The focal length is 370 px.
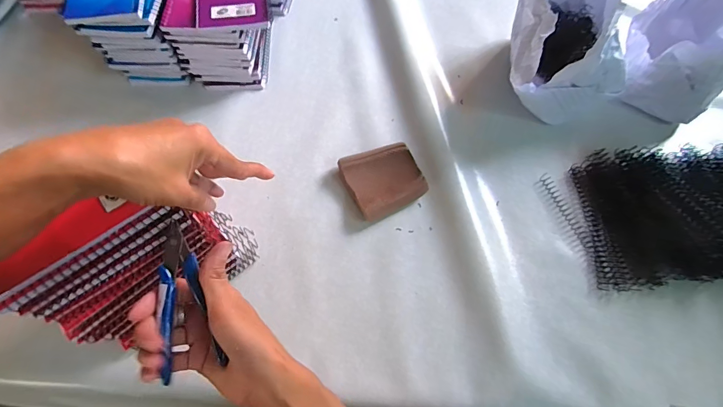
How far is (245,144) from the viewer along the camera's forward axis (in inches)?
19.51

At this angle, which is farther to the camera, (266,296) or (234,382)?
(266,296)

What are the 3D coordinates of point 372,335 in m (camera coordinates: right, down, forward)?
(0.012, 0.138, 0.393)

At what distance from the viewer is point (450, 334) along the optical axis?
394 millimetres

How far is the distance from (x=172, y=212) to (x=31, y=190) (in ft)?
0.369

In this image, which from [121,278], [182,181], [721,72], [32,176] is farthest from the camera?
[721,72]

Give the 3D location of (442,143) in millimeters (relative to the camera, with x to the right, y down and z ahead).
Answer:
(106, -78, 487)

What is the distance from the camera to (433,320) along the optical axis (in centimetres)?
40.1

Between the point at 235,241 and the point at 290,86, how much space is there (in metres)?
0.253

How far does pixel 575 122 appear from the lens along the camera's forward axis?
0.502 meters

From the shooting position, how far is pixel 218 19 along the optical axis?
0.442 metres

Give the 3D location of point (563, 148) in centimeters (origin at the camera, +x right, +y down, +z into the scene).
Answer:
(26.6, -7.2, 49.1)

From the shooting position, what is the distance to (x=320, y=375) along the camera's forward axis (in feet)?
1.241

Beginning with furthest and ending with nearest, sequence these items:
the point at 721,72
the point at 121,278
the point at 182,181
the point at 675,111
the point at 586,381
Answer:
the point at 675,111 > the point at 721,72 > the point at 586,381 > the point at 121,278 > the point at 182,181

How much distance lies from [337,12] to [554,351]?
0.562m

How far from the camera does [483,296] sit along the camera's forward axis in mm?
407

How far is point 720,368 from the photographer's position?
0.376m

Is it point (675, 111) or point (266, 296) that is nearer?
point (266, 296)

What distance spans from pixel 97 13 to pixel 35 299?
330mm

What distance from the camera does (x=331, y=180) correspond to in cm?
47.1

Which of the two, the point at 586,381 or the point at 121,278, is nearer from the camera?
the point at 121,278

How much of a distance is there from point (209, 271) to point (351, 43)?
426 mm

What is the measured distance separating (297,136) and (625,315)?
0.441 meters
